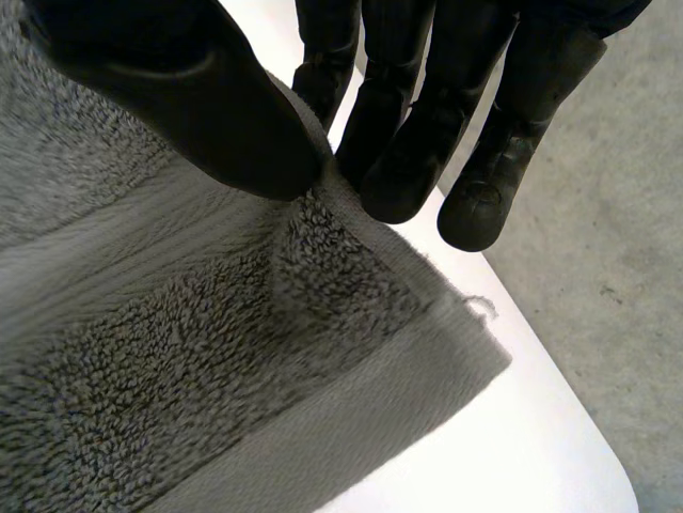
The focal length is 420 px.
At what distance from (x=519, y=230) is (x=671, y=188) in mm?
170

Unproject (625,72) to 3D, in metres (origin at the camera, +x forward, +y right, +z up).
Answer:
(0.475, 0.329, 0.206)

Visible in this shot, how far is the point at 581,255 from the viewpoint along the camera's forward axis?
53.3 cm

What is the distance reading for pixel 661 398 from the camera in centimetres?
50.7

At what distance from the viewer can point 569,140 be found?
0.519 m

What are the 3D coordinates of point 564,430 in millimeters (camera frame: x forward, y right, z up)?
(492, 267, -209)

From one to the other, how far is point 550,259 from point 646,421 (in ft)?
0.755

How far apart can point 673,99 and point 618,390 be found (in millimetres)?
352

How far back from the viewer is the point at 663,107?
0.461m

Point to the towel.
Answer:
[215,364]

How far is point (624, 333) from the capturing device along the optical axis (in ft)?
1.699

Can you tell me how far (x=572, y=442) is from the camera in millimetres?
490

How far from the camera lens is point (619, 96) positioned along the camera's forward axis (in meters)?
0.482

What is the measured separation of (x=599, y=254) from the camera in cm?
52.1

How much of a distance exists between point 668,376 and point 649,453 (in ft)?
0.352
